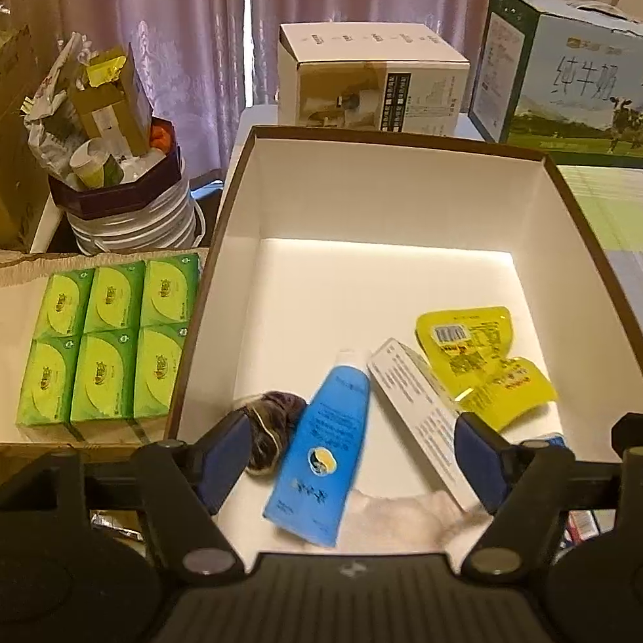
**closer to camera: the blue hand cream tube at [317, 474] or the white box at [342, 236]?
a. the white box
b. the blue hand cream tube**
b

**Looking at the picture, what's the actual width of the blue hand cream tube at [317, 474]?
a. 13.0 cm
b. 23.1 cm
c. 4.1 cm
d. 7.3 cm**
c

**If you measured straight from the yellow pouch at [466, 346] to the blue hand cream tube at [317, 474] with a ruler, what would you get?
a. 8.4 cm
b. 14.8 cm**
b

